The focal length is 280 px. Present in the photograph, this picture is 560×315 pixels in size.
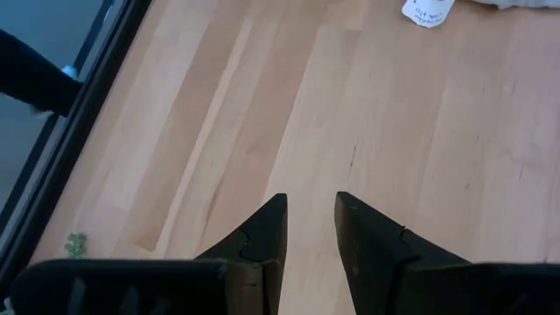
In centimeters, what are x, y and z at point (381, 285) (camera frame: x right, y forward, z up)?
(2.3, 6.6, -2.9)

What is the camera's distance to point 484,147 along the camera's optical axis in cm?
25.9

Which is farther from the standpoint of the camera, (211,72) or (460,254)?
(211,72)

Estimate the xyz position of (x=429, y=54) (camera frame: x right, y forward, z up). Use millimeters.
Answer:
(154, 295, 111)

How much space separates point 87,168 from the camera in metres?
0.343

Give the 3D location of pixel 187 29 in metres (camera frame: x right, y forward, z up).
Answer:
(-0.125, 0.372, 0.173)

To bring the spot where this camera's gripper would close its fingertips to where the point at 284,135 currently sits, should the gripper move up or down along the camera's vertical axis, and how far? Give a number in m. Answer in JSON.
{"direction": "up", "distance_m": 0.046}

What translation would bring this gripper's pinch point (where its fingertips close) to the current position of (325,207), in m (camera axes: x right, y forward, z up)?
(0.031, 0.164, -0.026)

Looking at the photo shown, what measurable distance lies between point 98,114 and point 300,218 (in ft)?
0.964

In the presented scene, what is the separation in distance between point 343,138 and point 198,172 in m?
0.160

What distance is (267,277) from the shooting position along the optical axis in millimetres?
67

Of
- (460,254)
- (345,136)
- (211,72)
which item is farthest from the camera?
(211,72)

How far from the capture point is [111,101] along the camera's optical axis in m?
0.364

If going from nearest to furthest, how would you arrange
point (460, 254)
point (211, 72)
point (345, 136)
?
1. point (460, 254)
2. point (345, 136)
3. point (211, 72)

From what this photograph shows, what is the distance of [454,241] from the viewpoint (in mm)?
243

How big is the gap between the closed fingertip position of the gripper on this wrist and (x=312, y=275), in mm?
173

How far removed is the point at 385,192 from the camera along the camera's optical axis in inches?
10.46

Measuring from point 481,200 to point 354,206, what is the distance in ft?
0.714

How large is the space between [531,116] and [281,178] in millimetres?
240

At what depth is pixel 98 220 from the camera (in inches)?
12.57

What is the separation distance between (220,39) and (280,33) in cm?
7.7

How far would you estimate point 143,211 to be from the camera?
0.311 m

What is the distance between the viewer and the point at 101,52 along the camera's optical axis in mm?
366

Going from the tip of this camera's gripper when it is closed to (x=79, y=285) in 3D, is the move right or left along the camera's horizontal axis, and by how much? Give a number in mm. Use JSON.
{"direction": "left", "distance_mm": 35}

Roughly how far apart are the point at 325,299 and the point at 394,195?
0.113m

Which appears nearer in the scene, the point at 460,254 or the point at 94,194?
the point at 460,254

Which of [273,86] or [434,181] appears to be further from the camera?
[273,86]
